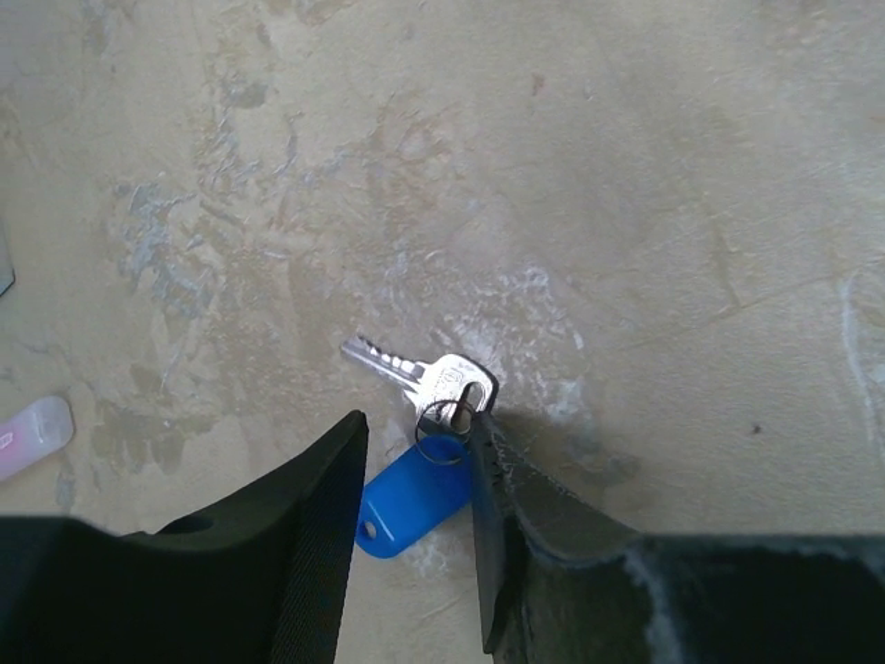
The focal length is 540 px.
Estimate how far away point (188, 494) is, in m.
0.203
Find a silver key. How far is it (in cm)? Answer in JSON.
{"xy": [452, 379], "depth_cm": 15.7}
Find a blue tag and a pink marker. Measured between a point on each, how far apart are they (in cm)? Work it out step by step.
Blue tag: at (416, 494), depth ≈ 14.8 cm
Pink marker: at (38, 432), depth ≈ 22.7 cm
Difference across the image ≈ 16.7 cm
Depth difference = 22.7 - 14.8 = 7.9 cm
Total distance = √(difference across the image² + depth difference²) = √(16.7² + 7.9²) = 18.5 cm
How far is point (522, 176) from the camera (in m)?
0.152
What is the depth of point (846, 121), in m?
0.119
